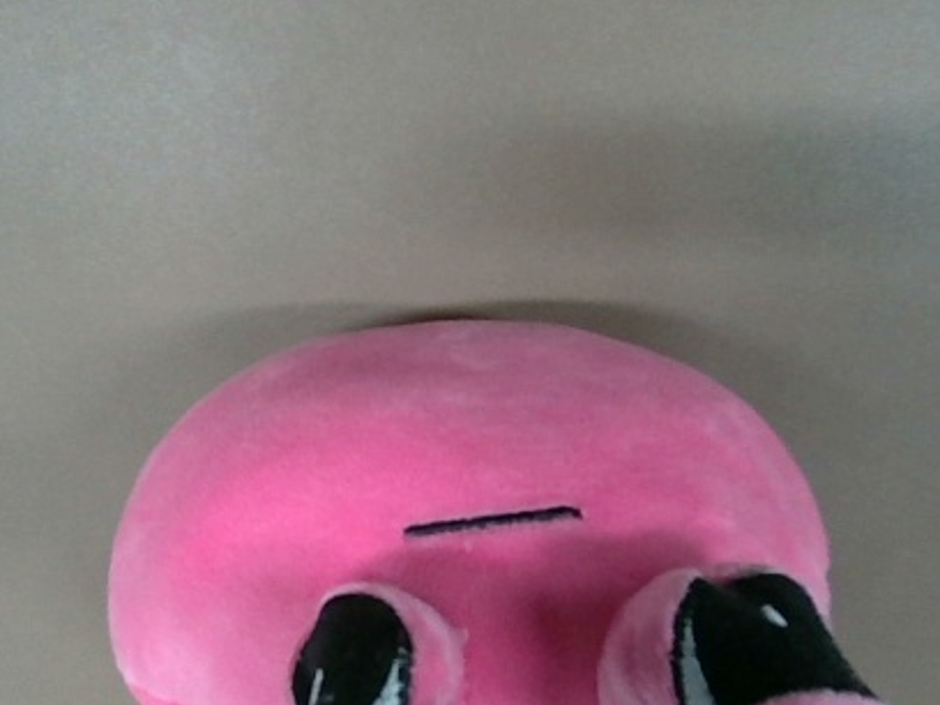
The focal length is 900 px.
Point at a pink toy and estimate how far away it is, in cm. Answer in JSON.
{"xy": [535, 533], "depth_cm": 18.1}
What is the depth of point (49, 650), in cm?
32.9
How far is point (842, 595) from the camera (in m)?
0.32
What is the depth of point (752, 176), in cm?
26.7
